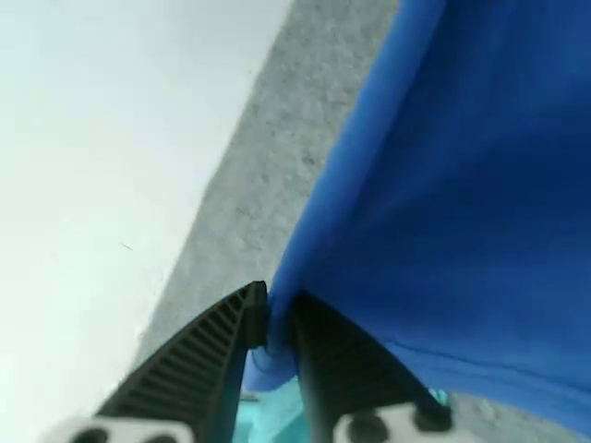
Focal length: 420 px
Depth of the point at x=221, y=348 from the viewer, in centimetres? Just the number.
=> 10.1
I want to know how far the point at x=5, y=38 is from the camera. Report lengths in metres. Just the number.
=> 0.232
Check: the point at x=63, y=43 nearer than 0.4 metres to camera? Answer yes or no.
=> Yes.
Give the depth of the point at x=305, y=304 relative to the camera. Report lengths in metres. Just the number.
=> 0.126
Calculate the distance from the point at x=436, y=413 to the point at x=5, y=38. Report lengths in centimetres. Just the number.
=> 28.0
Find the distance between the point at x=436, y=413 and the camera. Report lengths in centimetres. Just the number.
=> 7.7
